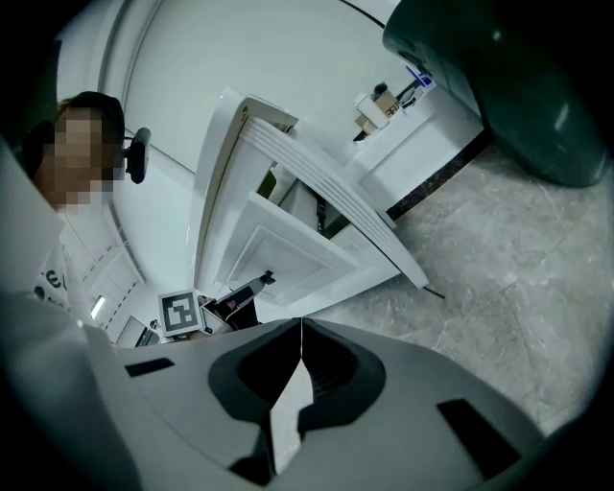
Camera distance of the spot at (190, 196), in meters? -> 0.859 m
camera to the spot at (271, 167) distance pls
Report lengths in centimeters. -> 27.9 cm
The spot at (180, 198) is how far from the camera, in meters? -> 0.886 m
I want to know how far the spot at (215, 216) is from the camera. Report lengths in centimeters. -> 38.1 cm
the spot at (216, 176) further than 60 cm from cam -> no
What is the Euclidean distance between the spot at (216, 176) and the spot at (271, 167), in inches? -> 5.0 in
